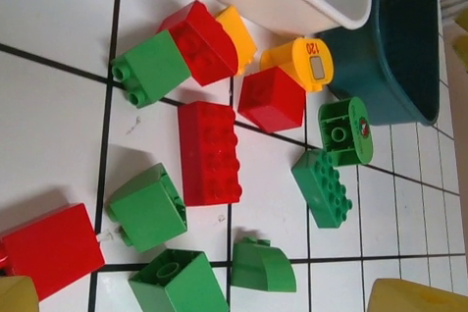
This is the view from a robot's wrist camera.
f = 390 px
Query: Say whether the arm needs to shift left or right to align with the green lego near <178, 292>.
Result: In the photo, the green lego near <178, 292> is found to the left of the gripper.
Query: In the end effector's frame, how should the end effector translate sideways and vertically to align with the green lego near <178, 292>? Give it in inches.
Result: The alignment correction needed for the green lego near <178, 292> in the gripper's own frame is 0.4 inches to the left and 2.9 inches down.
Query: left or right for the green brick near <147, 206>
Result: The green brick near <147, 206> lies to the gripper's left.
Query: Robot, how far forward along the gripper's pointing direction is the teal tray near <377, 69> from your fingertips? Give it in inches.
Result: Along the gripper's pointing direction, the teal tray near <377, 69> lies ahead of the fingertips by 10.7 inches.
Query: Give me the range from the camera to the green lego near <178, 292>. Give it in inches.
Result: From the viewpoint of this photo, the green lego near <178, 292> is 7.5 inches away.
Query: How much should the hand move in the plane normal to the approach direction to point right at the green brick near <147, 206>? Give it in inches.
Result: The sideways and vertical offset from the gripper's axis to the green brick near <147, 206> is 1.1 inches to the left and 1.4 inches down.
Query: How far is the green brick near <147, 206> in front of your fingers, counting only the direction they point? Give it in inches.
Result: The gripper's remaining advance to be level with the green brick near <147, 206> is 3.7 inches.
